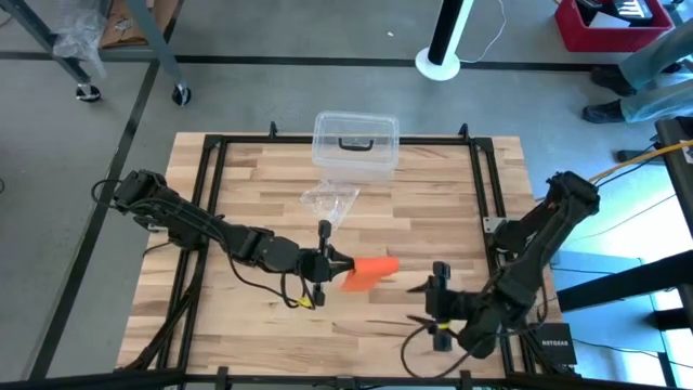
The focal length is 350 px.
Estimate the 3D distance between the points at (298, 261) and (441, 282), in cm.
31.1
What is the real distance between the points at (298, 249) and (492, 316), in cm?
39.5
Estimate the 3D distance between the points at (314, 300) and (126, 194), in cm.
43.1
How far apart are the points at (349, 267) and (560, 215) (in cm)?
42.6
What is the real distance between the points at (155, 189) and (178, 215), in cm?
10.6
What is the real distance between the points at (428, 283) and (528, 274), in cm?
20.5
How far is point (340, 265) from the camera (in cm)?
76.6
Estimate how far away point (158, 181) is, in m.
0.68
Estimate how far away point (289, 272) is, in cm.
72.3
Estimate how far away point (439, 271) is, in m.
0.74
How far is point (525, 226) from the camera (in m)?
0.85
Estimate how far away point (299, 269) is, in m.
0.72
